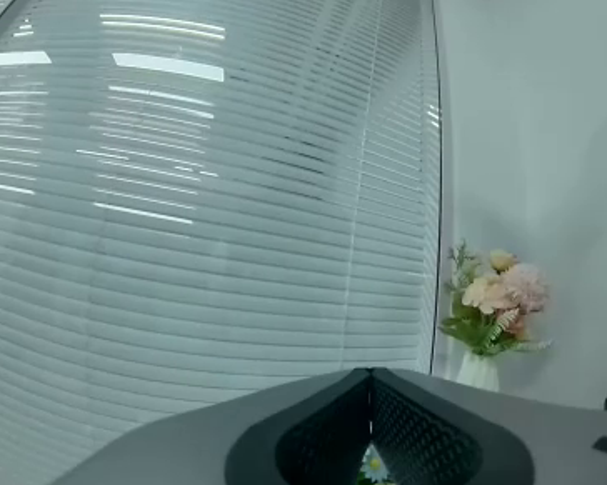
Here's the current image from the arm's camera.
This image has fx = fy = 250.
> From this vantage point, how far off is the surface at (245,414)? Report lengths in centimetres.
Approximately 7.2 centimetres.
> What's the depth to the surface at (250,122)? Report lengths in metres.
That's 0.395 metres.
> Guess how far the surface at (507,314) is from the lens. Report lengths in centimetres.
I'd say 23.5 centimetres.
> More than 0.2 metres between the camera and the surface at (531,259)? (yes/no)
Yes.
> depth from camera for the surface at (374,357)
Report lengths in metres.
The depth is 0.385 metres.
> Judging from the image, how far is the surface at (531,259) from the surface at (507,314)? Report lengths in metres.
The distance is about 0.356 metres.
